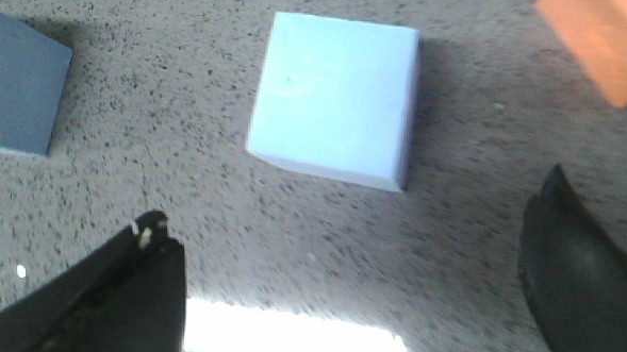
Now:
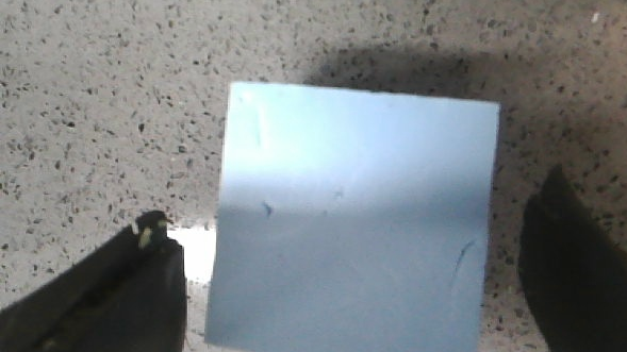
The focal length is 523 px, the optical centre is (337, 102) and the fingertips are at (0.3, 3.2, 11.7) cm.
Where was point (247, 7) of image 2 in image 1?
[286, 3]
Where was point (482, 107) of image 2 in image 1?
[407, 30]
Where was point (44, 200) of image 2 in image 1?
[138, 114]
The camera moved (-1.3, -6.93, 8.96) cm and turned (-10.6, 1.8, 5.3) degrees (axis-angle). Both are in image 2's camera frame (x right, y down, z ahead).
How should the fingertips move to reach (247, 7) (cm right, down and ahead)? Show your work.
In image 1: (286, 3)
Lens distortion: small
With the camera's turn undone = (286, 3) rotated by (10.6, -1.8, -5.3) degrees = (252, -96)
Disparity in y = -96 - 7 = -103 px
Pixels from centre = -96 - 102 = -198 px
Depth = (focal length · move down - pixels from centre · move ahead) / disparity = (523 · (-6.93) - (-198) · 8.96) / (-103) = (-3624.39 - (-1774.08)) / (-103) = -1850.31 / (-103) = 18.0 cm
Right of the camera = (x - centre x) · depth / focal length = (247 - 337) · 18.0 / 523 = -3.1 cm
Down from the camera = (y - centre y) · depth / focal length = (7 - 102) · 18.0 / 523 = -3.3 cm
Offset = (right, down, depth) - fingertips = (-3.1, -3.3, 18.0) - (0.3, 3.2, 11.7) = (-3.4, -6.5, 6.3) cm
Between the fingers? no
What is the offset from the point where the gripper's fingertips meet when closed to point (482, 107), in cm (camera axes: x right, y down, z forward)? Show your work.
In image 1: (407, 30)
Lens distortion: small
With the camera's turn undone = (407, 30) rotated by (10.6, -1.8, -5.3) degrees = (381, -78)
Disparity in y = -78 - 107 = -185 px
Pixels from centre = -78 - 102 = -180 px
Depth = (focal length · move down - pixels from centre · move ahead) / disparity = (523 · (-6.93) - (-180) · 8.96) / (-185) = (-3624.39 - (-1612.8)) / (-185) = -2011.59 / (-185) = 10.9 cm
Right of the camera = (x - centre x) · depth / focal length = (482 - 337) · 10.9 / 523 = 3.0 cm
Down from the camera = (y - centre y) · depth / focal length = (107 - 102) · 10.9 / 523 = 0.1 cm
Offset = (right, down, depth) - fingertips = (3.0, 0.1, 10.9) - (0.3, 3.2, 11.7) = (2.7, -3.1, -0.8) cm
Between the fingers? no
